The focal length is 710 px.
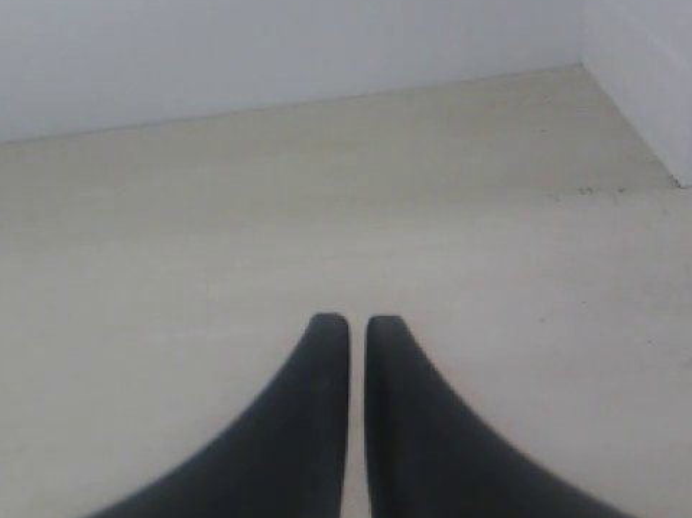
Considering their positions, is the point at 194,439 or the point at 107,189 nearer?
the point at 194,439

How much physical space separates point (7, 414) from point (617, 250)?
354 millimetres

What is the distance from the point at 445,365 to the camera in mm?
370

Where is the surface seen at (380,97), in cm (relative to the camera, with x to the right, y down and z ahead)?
(3.2, -15.1, 65.2)

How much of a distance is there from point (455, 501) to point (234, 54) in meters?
0.607

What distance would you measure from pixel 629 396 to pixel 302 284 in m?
0.200

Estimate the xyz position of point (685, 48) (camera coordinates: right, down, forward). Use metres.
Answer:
(0.205, -0.127, 0.419)

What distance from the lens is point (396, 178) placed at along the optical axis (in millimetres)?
530

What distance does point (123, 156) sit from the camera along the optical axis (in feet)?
2.149

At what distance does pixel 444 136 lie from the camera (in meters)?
0.569

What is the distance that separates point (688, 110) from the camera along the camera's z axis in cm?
43.0

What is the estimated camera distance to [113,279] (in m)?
0.494

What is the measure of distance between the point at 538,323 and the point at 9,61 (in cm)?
51.8

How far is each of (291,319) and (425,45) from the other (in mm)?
314

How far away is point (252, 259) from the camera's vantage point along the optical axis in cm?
48.1

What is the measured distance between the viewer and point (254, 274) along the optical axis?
1.526ft

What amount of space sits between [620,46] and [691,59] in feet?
0.370

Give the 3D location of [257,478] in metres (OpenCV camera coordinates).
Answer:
(-0.008, 0.021, 0.070)

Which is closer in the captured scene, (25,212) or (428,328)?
(428,328)

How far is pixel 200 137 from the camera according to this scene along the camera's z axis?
0.658 meters
